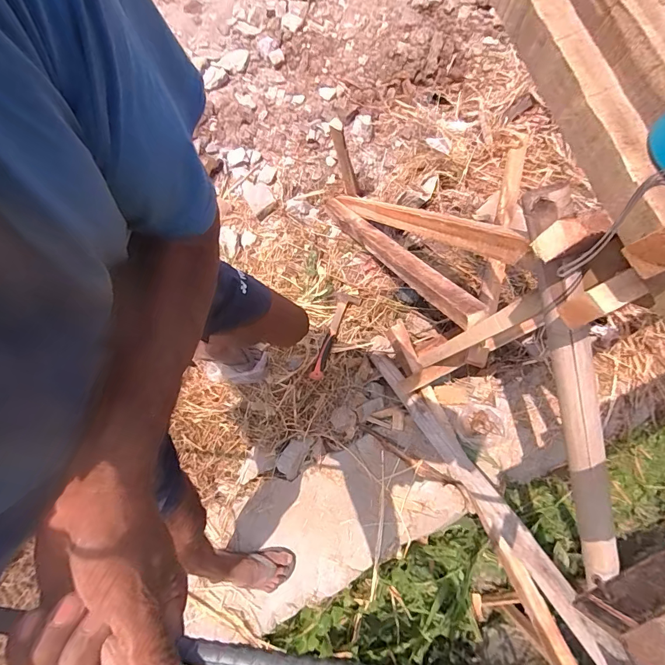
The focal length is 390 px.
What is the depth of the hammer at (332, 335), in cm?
129.1
